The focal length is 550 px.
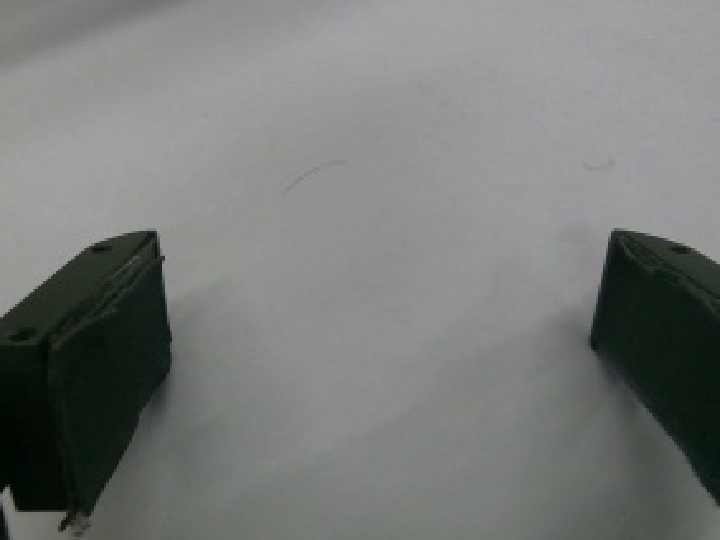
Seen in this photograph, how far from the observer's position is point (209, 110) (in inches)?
5.04

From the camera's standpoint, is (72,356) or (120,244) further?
(120,244)

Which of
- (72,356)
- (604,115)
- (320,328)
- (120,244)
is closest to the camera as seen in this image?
(72,356)

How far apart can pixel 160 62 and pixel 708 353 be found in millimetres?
129

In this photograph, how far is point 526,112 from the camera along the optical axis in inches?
5.07

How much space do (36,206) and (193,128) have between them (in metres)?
0.04

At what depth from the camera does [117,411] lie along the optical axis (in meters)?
0.07

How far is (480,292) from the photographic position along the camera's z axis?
0.11 m

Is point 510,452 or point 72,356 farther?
point 510,452

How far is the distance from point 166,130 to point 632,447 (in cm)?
11.5

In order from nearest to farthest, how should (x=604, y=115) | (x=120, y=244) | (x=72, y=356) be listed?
1. (x=72, y=356)
2. (x=120, y=244)
3. (x=604, y=115)

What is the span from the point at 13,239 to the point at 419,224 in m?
0.09

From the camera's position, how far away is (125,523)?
9.0cm

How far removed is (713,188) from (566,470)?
0.07 m

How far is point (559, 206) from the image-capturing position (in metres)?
0.12

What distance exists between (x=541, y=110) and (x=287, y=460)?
0.10 meters

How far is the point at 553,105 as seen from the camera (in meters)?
0.13

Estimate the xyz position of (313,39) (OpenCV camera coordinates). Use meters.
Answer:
(-0.012, -0.058, 0.138)

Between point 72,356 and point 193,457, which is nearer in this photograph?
point 72,356

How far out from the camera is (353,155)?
0.12 meters

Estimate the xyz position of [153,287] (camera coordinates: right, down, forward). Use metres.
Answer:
(-0.032, 0.003, 0.085)

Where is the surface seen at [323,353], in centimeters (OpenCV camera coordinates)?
(-0.7, 1.6, 10.3)

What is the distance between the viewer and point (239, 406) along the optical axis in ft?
0.32
